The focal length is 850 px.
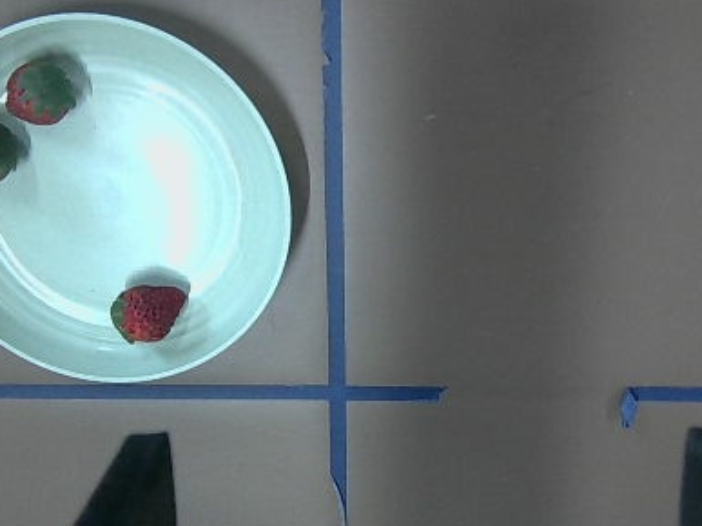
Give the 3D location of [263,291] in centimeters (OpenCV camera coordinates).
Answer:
(-4.6, 1.5, 44.9)

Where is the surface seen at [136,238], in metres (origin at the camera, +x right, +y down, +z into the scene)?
(-0.116, -0.013, 0.460)

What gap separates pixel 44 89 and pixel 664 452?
397 mm

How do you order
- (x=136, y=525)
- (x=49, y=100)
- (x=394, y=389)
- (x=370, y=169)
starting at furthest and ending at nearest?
1. (x=394, y=389)
2. (x=370, y=169)
3. (x=49, y=100)
4. (x=136, y=525)

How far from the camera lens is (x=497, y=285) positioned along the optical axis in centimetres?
46.7

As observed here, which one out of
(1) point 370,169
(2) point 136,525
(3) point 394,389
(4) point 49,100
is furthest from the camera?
(3) point 394,389

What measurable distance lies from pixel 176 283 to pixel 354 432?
13.8 centimetres

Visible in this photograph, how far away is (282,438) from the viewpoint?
20.05 inches

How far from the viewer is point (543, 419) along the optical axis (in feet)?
1.629

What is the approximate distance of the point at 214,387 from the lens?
49.9cm

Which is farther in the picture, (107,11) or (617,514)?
(617,514)

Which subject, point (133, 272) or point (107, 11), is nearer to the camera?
point (107, 11)

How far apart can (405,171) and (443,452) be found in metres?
0.175

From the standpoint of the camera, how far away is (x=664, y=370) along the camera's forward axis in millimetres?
481

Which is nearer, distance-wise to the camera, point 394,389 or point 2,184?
point 2,184

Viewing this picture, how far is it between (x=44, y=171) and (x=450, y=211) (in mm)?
216

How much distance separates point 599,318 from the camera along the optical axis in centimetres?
47.1

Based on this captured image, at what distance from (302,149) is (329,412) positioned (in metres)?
0.159

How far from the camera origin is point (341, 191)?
1.482 ft

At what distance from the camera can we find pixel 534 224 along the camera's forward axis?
453 millimetres

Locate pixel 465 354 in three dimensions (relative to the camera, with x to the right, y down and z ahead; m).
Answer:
(0.065, 0.052, 0.483)

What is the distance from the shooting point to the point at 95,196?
0.453 meters

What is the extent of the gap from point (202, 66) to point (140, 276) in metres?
0.126
